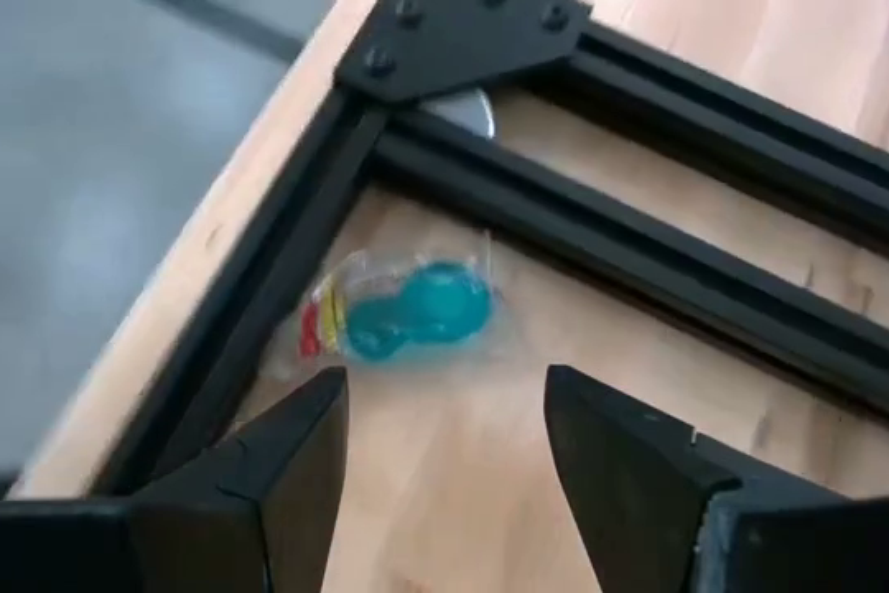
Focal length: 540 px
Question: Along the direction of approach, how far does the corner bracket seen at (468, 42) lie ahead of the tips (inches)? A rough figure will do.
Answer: about 3 in

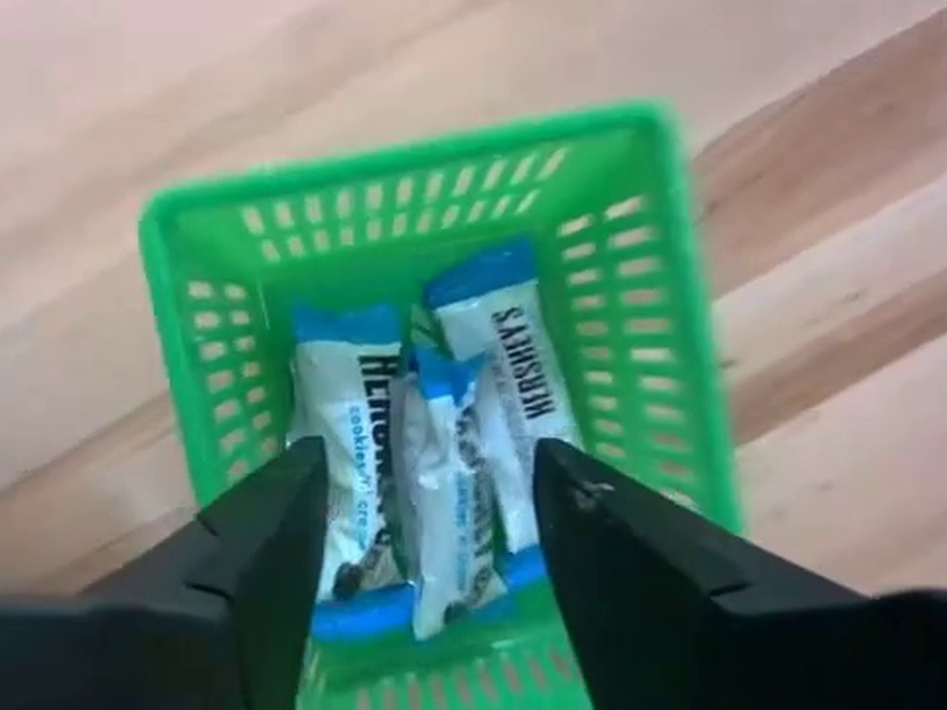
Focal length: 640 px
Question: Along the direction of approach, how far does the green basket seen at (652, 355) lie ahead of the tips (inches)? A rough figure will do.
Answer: about 2 in

